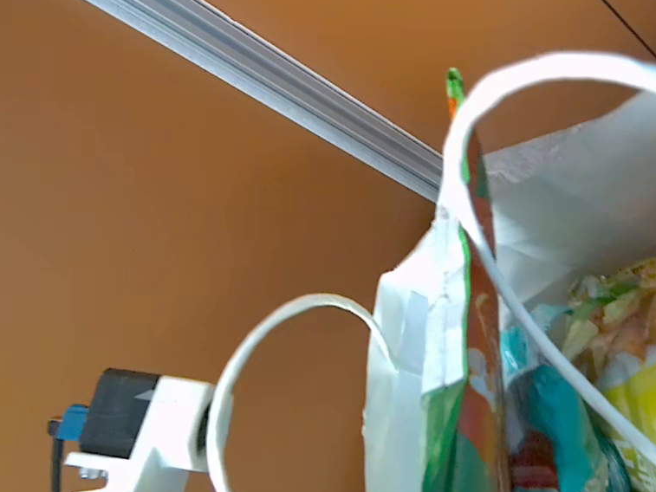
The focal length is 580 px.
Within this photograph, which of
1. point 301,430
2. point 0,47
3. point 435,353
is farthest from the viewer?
point 301,430

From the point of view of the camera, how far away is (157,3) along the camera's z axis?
613 millimetres

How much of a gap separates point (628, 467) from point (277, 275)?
0.506m

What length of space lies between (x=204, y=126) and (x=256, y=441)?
0.311m

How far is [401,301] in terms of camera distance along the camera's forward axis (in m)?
0.260

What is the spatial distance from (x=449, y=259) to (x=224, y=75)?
0.577m

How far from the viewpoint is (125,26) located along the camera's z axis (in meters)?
0.620

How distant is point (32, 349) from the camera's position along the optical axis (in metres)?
0.562

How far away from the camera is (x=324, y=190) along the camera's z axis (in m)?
0.700

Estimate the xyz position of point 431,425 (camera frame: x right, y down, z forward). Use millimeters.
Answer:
(18, 29, 97)

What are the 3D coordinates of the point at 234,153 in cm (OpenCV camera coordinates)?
(-9.2, -9.2, 65.6)

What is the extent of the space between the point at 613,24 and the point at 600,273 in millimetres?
292

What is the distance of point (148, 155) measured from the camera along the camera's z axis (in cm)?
61.9

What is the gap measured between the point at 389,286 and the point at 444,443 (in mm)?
169

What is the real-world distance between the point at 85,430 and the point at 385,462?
11.3 centimetres

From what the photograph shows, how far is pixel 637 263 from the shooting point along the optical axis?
8.51 inches

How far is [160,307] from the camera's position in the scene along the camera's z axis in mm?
610

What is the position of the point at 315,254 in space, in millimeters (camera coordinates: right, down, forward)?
(-8, 9, 687)

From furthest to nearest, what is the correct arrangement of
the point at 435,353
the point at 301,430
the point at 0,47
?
the point at 301,430, the point at 0,47, the point at 435,353

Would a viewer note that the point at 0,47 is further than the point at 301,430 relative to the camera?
No

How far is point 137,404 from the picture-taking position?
240 millimetres

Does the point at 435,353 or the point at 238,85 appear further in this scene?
the point at 238,85
